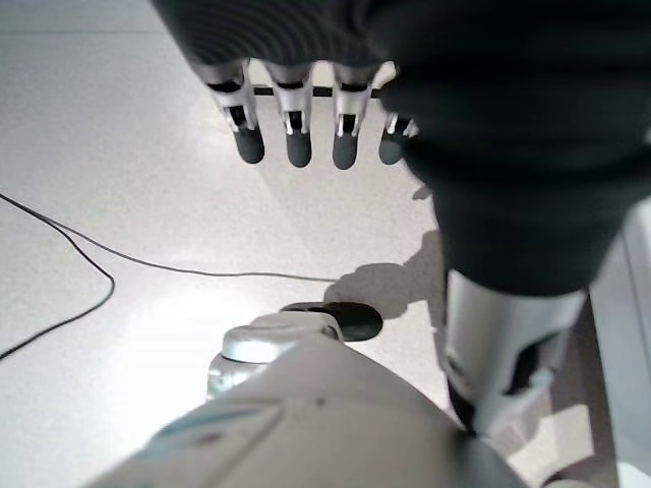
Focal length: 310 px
Q: Locate the floor with one point.
A: <123, 183>
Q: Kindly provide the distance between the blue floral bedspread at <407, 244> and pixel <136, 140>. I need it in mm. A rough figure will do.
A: not in this picture
